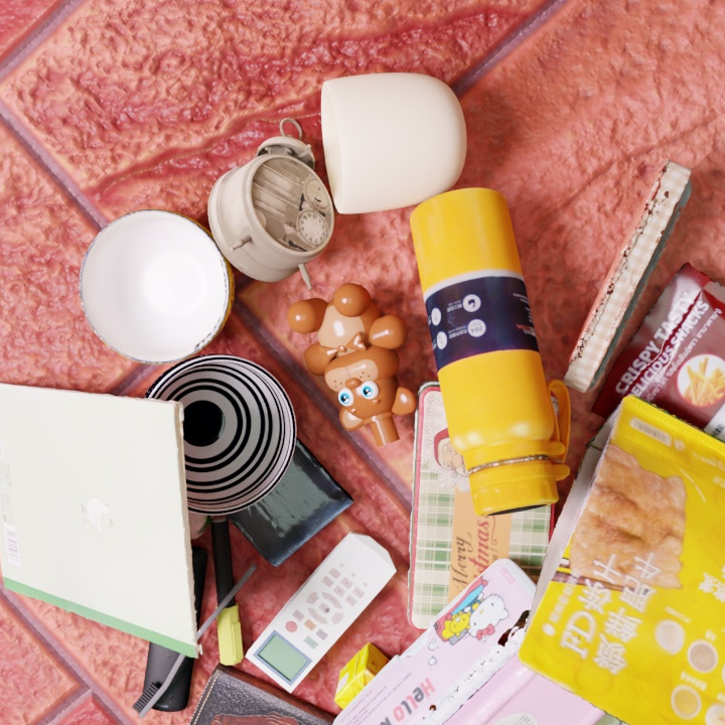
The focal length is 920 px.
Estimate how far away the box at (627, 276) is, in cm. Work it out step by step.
Opposite edges: (682, 165), (575, 389)
Real span across the line of sight ≈ 19.0 cm
Apparent span = √((682 - 575)² + (389 - 165)²) = 248 px
Distance = focal length × real span / apparent span = 920 × 19.0 / 248 = 70.5 cm
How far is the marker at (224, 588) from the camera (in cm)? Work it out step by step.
Opposite edges: (216, 518), (233, 666)
Real span across the line of sight ≈ 12.6 cm
Apparent span = √((233 - 216)² + (666 - 518)²) = 149 px
Distance = focal length × real span / apparent span = 920 × 12.6 / 149 = 77.8 cm
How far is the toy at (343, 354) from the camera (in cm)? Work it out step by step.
Opposite edges: (338, 287), (397, 440)
Real span across the line of sight ≈ 12.8 cm
Apparent span = √((397 - 338)² + (440 - 287)²) = 164 px
Distance = focal length × real span / apparent span = 920 × 12.8 / 164 = 71.8 cm
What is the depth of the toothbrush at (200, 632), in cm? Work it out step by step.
Opposite edges: (251, 564), (139, 716)
Real span across the line of sight ≈ 15.7 cm
Apparent span = √((251 - 139)² + (716 - 564)²) = 189 px
Distance = focal length × real span / apparent span = 920 × 15.7 / 189 = 76.4 cm
